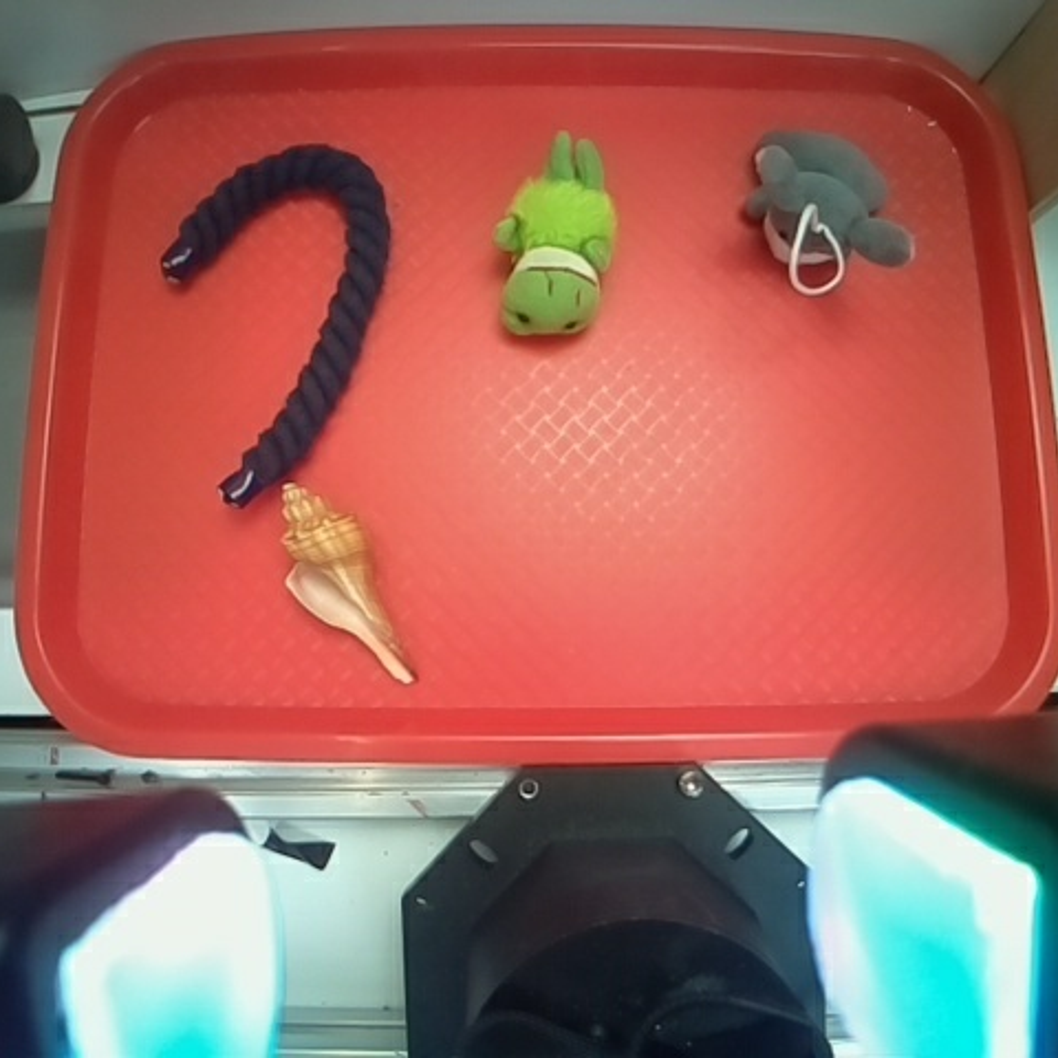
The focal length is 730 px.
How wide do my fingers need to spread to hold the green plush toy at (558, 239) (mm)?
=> 46mm
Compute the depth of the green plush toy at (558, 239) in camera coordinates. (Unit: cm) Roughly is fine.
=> 26cm
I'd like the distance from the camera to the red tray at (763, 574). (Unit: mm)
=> 285mm
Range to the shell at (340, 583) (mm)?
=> 260mm
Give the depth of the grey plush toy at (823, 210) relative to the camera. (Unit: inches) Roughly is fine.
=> 10in
